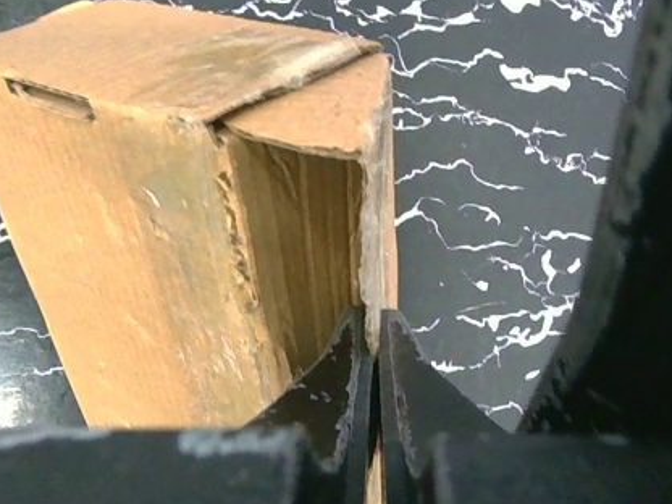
Q: Guess how far the spot at 436,320 is from the lens.
A: Maybe 12.7 inches.
Q: What's the z-distance of the spot at 319,0 from the camera?
A: It's roughly 12.0 inches from the lens.
Q: Tell me how far into the scene the spot at 424,377 sits, measured from the camera.
A: Around 3.8 inches.
Q: depth of the spot at 210,136
A: The spot at 210,136 sits about 3.9 inches away.
Q: How far is the spot at 275,58 from me, looking through this camera?
A: I'd say 4.6 inches.
Q: I'm checking: the spot at 199,54 further than 10 inches from the camera? Yes or no?
A: No
Q: Less than 10 inches from the camera: is that where the spot at 20,83 is? Yes or no?
A: Yes
